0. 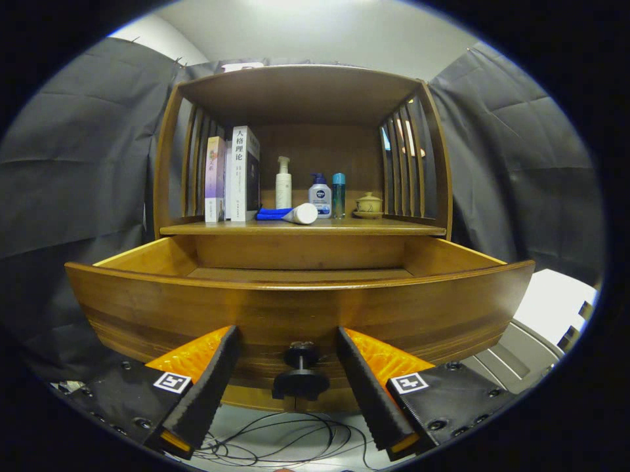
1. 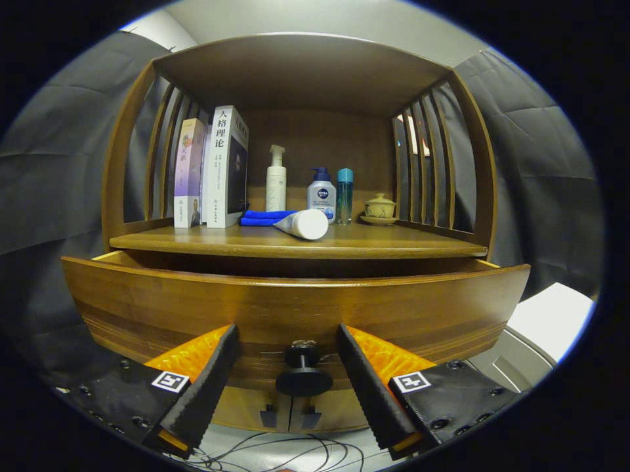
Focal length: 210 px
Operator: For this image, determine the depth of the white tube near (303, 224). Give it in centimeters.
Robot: 23.7cm.
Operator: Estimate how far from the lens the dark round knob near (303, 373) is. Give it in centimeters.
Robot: 10.3cm.
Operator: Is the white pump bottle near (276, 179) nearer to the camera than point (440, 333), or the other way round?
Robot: Point (440, 333).
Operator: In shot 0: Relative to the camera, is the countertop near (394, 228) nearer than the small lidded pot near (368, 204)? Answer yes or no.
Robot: Yes.
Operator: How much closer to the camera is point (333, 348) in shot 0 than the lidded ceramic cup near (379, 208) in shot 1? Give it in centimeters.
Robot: 32.1cm.
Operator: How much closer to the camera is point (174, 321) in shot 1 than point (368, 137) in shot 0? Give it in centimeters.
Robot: 52.3cm.
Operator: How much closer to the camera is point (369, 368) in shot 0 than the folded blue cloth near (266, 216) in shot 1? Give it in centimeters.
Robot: 30.3cm.
